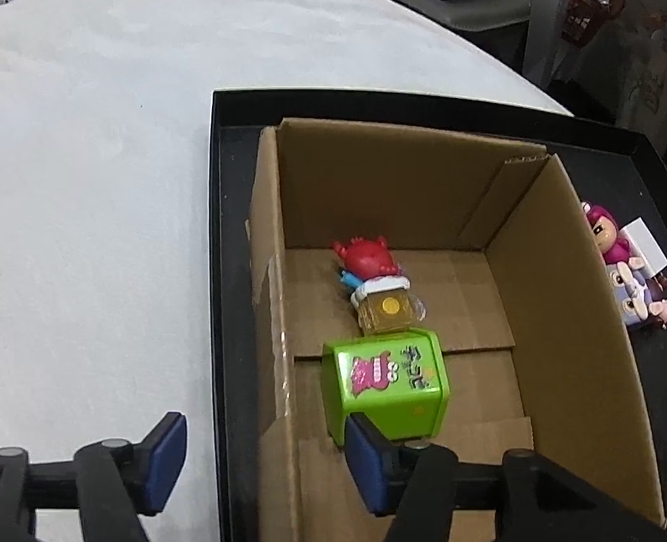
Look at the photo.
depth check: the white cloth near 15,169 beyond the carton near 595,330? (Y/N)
Y
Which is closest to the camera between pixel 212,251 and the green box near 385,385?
green box near 385,385
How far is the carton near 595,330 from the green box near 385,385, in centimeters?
10.0
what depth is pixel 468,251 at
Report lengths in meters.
0.292
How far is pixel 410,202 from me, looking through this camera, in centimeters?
24.8
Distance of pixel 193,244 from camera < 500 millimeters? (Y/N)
Y
